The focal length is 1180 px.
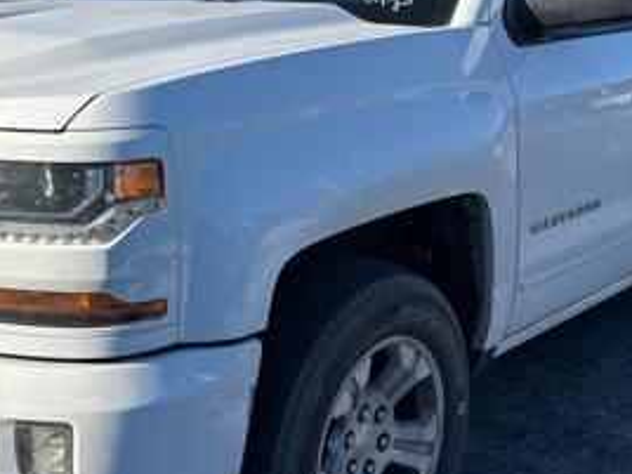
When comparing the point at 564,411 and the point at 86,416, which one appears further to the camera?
the point at 564,411

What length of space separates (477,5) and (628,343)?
7.92ft

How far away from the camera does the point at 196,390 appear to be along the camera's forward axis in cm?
230

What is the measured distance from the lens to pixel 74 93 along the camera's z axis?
7.47 ft

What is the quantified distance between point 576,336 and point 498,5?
2.32 metres

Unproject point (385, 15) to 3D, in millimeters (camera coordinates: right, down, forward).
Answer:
(189, -609, 3246)

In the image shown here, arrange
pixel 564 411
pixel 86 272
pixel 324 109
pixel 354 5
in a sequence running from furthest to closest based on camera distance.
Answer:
pixel 564 411, pixel 354 5, pixel 324 109, pixel 86 272

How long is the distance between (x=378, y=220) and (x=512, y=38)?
74 centimetres

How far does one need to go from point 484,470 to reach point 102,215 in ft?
6.74

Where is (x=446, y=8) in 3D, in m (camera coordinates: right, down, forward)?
(0.35, -0.62, 3.22)

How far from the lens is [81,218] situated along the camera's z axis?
2.21 metres

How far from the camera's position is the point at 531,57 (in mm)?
3331

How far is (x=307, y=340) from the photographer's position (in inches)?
102

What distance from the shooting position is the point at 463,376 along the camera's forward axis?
314 centimetres

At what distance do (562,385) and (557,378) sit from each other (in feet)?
0.25

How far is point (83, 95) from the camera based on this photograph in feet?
7.41

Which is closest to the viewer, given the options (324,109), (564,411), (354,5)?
(324,109)

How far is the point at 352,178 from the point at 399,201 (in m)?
0.20

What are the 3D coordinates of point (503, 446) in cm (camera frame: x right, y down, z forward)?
(63, 71, 405)

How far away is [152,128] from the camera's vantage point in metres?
2.23

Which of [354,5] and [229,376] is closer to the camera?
[229,376]

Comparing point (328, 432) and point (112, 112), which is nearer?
point (112, 112)

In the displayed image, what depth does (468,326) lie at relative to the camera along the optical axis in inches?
130
